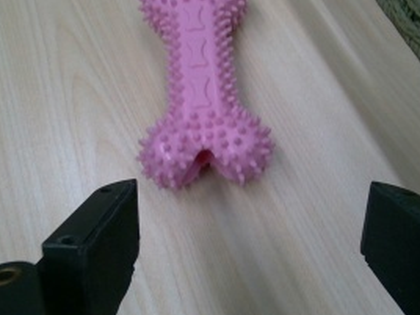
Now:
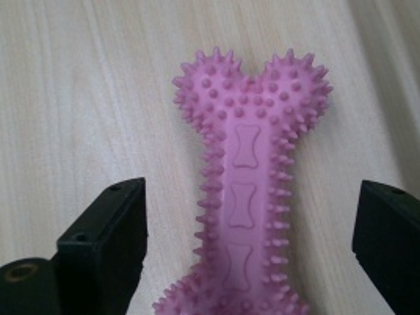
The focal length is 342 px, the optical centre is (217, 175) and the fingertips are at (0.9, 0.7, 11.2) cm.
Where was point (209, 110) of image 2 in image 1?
[163, 2]
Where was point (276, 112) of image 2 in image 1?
out of view
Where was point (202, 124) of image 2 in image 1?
[160, 13]
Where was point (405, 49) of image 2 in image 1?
out of view
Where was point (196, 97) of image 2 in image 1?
out of view
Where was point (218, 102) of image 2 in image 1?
out of view
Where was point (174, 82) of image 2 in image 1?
out of view
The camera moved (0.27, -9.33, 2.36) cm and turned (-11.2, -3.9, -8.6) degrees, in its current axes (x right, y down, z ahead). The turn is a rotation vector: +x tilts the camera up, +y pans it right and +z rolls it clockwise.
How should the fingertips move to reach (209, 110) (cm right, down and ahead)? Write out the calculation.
In image 1: (163, 2)
Lens distortion: small
With the camera's turn undone = (163, 2) rotated by (11.2, 3.9, 8.6) degrees = (216, -96)
Shift in y = -96 - 110 = -206 px
Pixels from centre = -96 - 175 = -271 px
Depth = (focal length · move down - pixels from centre · move ahead) / shift = (342 · (-9.33) - (-271) · 2.36) / (-206) = (-3190.86 - (-639.56)) / (-206) = -2551.3 / (-206) = 12.4 cm
Right of the camera = (x - centre x) · depth / focal length = (209 - 217) · 12.4 / 342 = -0.3 cm
Down from the camera = (y - centre y) · depth / focal length = (110 - 175) · 12.4 / 342 = -2.4 cm
Offset = (right, down, depth) - fingertips = (-0.3, -2.4, 12.4) - (0.9, 0.7, 11.2) = (-1.2, -3.1, 1.2) cm
Would closing now pinch that exact spot? no
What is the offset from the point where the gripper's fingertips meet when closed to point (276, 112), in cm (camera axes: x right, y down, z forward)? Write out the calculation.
In image 1: out of view, so can't triangulate
Estimated depth ≈ 11.9 cm
Right of the camera = (x - centre x) · depth / focal length = (276 - 217) · 11.9 / 342 = 2.1 cm
Down from the camera = (y - centre y) · depth / focal length = (112 - 175) · 11.9 / 342 = -2.2 cm
Offset = (right, down, depth) - fingertips = (2.1, -2.2, 11.9) - (0.9, 0.7, 11.2) = (1.2, -2.9, 0.7) cm
Would closing now pinch that exact spot? no
